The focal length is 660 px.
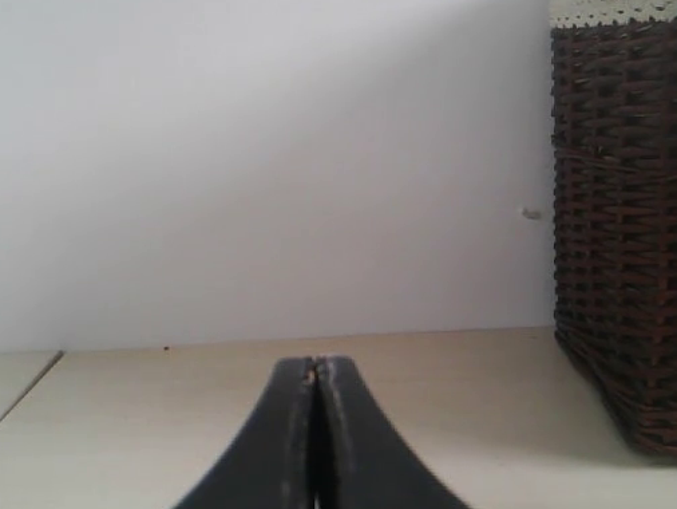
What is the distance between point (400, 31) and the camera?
0.59 meters

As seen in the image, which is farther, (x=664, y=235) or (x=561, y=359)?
(x=561, y=359)

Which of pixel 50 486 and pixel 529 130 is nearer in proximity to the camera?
pixel 50 486

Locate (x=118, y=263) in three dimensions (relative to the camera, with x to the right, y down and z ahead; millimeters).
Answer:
(-224, 9, 662)

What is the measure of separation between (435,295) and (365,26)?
27.1 cm

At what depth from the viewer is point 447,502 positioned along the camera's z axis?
0.07 m

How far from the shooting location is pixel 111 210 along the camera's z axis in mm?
645

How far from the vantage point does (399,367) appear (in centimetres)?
61.9

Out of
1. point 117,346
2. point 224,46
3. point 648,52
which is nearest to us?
point 648,52

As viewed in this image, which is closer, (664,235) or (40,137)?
(664,235)

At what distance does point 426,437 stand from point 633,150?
254 mm

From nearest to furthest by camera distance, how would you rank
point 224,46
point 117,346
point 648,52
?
point 648,52 → point 224,46 → point 117,346

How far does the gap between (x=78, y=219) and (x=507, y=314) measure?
1.452 ft

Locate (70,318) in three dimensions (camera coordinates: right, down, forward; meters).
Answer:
(-0.280, 0.066, 0.682)

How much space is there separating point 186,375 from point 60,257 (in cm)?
18.0

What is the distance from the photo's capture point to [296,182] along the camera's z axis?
636 millimetres

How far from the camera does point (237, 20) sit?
587mm

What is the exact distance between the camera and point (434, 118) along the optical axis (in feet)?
2.02

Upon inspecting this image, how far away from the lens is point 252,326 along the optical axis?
2.250 feet

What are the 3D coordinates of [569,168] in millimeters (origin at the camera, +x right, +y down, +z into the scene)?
(193, -73, 563)

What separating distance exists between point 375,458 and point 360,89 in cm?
55.4

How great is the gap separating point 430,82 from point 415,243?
0.511 ft

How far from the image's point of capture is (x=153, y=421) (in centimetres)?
55.4
